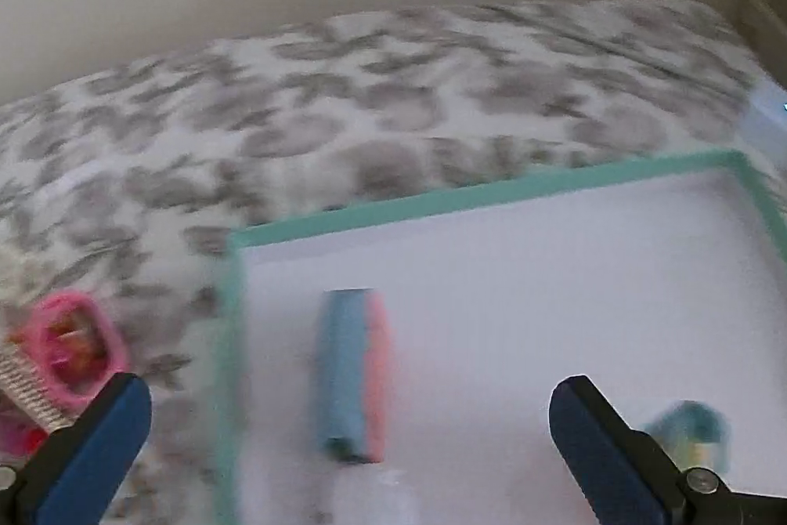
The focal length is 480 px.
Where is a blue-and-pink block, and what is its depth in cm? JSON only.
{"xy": [352, 373], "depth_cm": 17.6}
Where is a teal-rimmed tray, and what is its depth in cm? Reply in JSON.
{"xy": [495, 197], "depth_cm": 23.1}
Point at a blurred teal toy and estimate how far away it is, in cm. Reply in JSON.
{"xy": [691, 436], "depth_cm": 10.9}
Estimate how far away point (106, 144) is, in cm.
36.6
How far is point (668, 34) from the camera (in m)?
0.321
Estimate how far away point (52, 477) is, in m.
0.063
